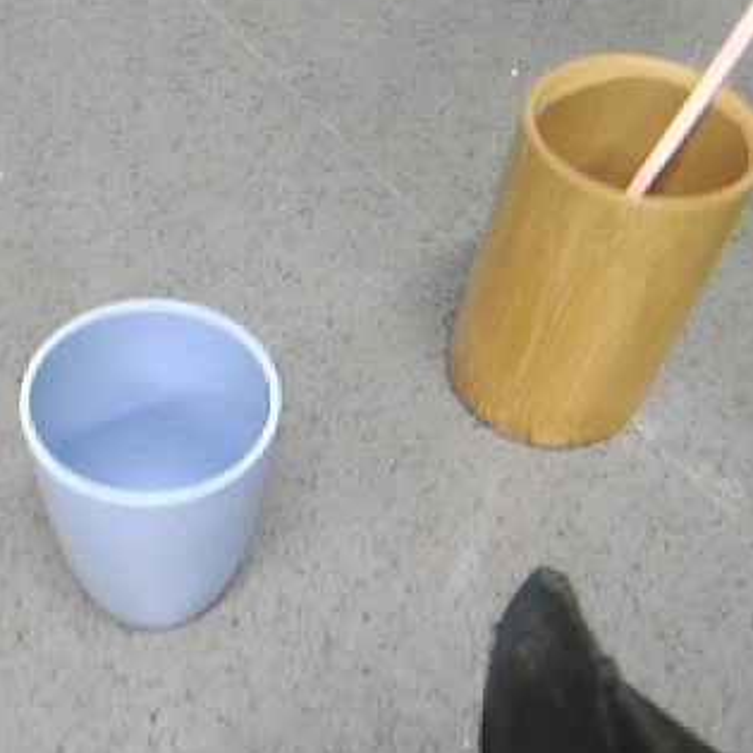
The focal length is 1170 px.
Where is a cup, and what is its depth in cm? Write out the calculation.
Pixel: (154, 400)
Edges: (106, 610), (171, 301)
Size in pixels = √((171 - 106)² + (610 - 301)²) = 316 px
Actual size ≈ 11.0 cm
Depth = focal length · actual size / size in pixels = 1170 · 11.0 / 316 = 40.7 cm
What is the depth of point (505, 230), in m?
0.42
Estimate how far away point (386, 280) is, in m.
0.53
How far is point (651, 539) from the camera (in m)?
0.45
